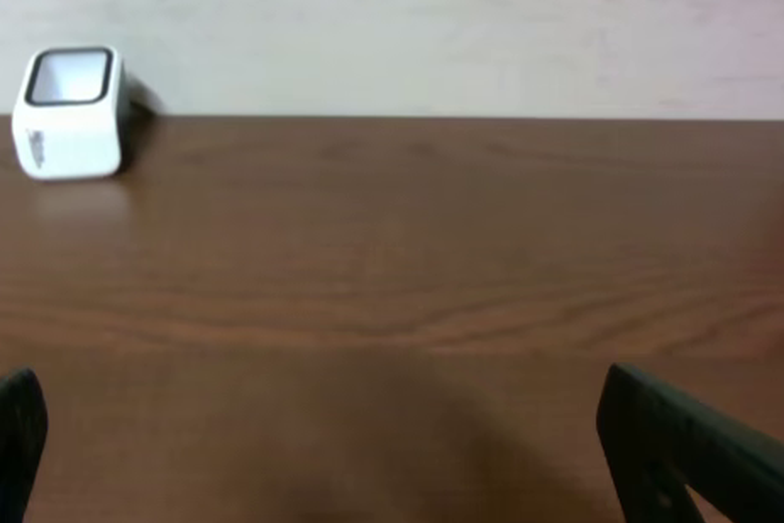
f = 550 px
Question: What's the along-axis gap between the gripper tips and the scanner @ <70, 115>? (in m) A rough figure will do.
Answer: approximately 0.38 meters

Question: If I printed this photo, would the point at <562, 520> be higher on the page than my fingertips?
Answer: no

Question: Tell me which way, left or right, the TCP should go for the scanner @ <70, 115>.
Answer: left

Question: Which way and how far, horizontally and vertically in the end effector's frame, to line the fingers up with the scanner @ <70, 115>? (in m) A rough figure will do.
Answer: left by 0.21 meters, down by 0.04 meters

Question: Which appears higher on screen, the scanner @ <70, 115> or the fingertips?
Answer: the scanner @ <70, 115>

